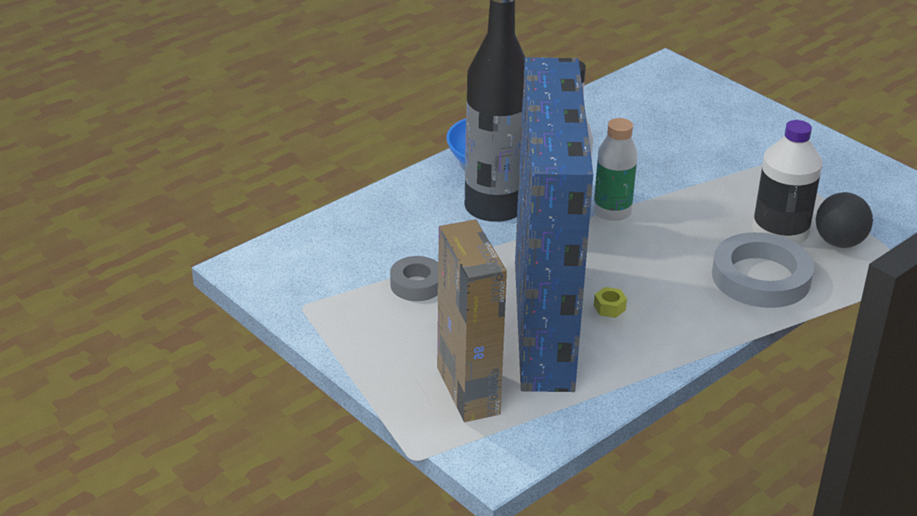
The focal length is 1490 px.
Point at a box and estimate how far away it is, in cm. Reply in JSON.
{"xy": [471, 319], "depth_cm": 145.2}
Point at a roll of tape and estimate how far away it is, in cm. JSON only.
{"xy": [759, 288], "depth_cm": 168.3}
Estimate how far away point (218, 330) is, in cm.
295.7
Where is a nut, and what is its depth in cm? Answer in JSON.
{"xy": [610, 302], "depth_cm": 167.0}
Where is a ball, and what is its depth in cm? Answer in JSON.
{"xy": [844, 220], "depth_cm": 174.7}
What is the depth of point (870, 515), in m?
1.098
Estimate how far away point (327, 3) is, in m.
4.110
